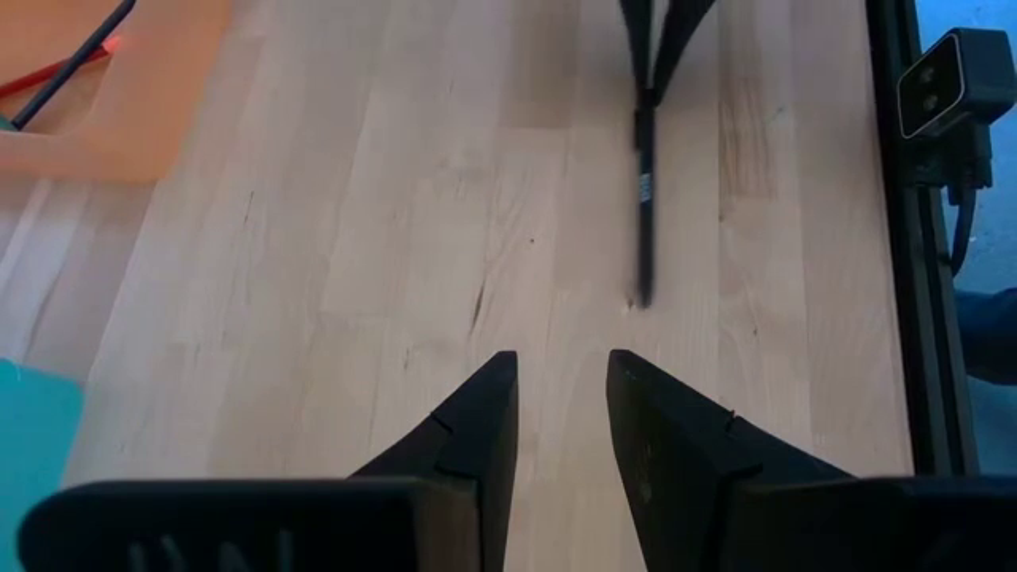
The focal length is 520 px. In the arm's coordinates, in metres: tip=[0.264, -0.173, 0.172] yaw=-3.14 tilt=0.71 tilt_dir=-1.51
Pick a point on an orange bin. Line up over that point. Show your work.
Orange bin: pixel (107, 129)
Going straight down, the gripper lands at: (549, 445)
Error right in the picture ≈ -0.264 m
Error up in the picture ≈ 0.180 m
Picture right, in the arm's axes = (cos(yaw), sin(yaw)) = (cos(-3.14), sin(-3.14)) = (-1.000, -0.002)
Picture up, in the arm's axes = (-sin(yaw), cos(yaw)) = (0.002, -1.000)
Move = error right × picture right + error up × picture up = -0.264 × (-1.000, -0.002) + 0.180 × (0.002, -1.000) = (0.264, -0.179) m
Target = tip + move = (0.264, -0.173) + (0.264, -0.179) = (0.528, -0.352) m
Length of the move = √(0.264² + (-0.179)²) = 0.319 m
Lined up before the move (within 0.02 m)? 0.319 ≥ 0.02, so no
